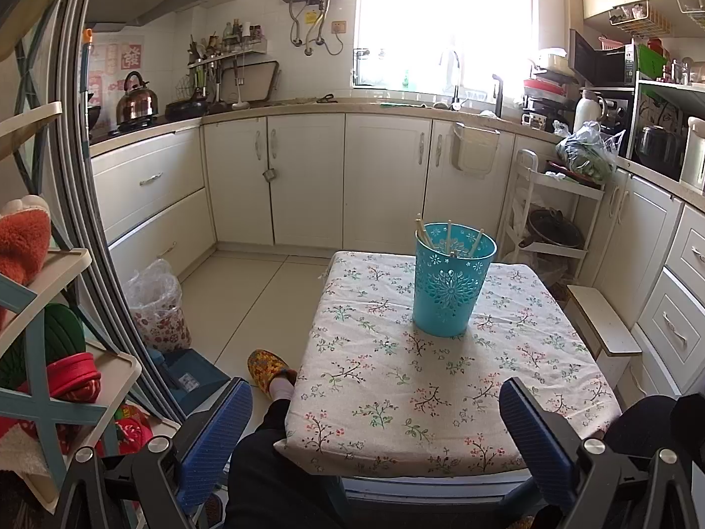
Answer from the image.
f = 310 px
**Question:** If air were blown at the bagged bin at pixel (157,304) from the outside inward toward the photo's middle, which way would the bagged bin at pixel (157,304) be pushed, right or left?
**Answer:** Right

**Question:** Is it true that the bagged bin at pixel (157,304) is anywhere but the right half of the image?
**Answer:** Yes

